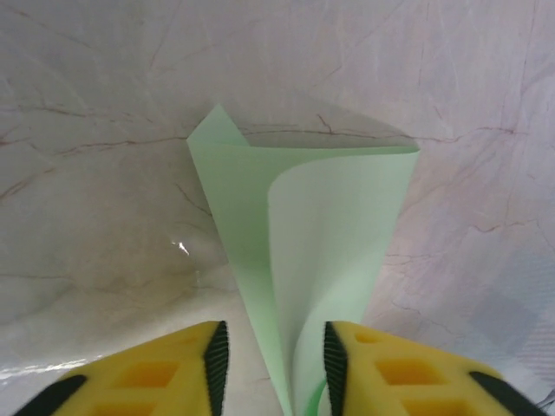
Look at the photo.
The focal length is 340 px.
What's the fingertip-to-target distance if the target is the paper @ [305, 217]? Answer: about 0.035 m
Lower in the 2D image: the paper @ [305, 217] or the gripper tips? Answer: the gripper tips
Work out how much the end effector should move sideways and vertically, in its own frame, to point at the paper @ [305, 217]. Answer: right by 0.009 m, then up by 0.025 m
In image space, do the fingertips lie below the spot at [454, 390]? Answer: no
